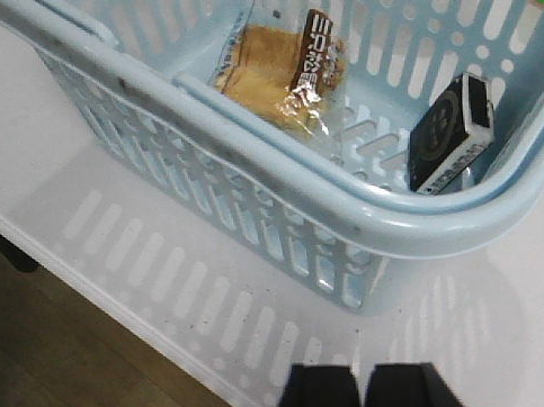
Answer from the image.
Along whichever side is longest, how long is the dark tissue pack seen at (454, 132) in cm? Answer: 8.3
